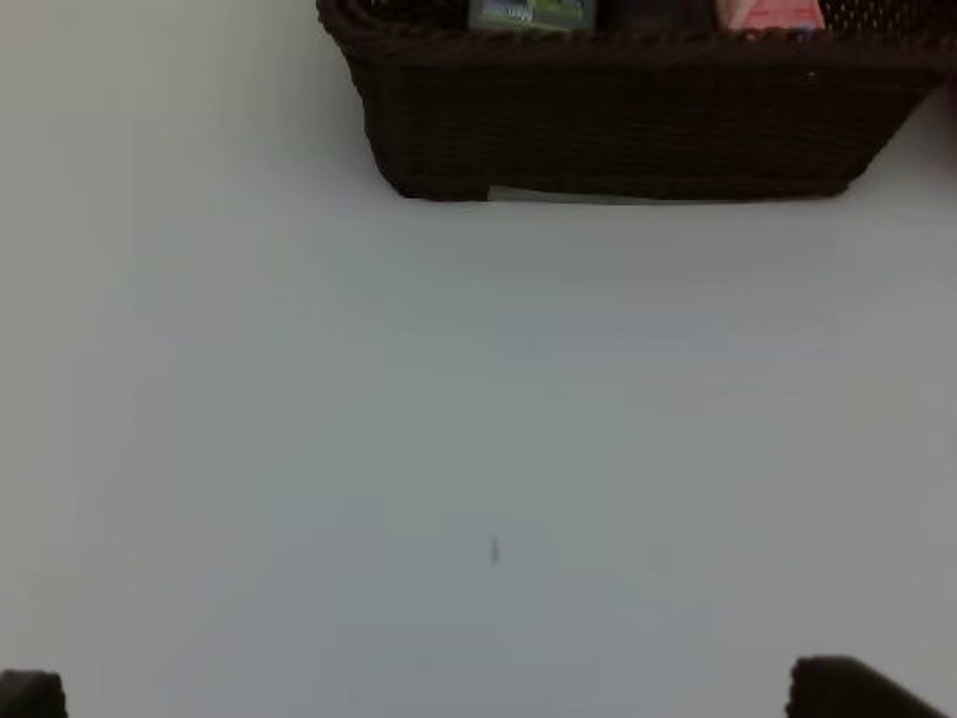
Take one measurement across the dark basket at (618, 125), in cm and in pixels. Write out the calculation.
Real size ~ 24.7 cm
Edges: (361, 100), (922, 100)
Size in pixels = 922 - 361 = 561 px
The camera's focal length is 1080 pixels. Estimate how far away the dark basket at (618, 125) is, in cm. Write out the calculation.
Distance from the camera = focal length * real size / size in pixels = 1080 * 24.7 / 561 = 47.6 cm
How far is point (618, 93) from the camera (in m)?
0.470
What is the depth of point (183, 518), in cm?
41.8
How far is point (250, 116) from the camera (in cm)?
55.4
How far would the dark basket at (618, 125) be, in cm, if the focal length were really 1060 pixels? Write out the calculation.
Distance from the camera = focal length * real size / size in pixels = 1060 * 24.7 / 561 = 46.7 cm
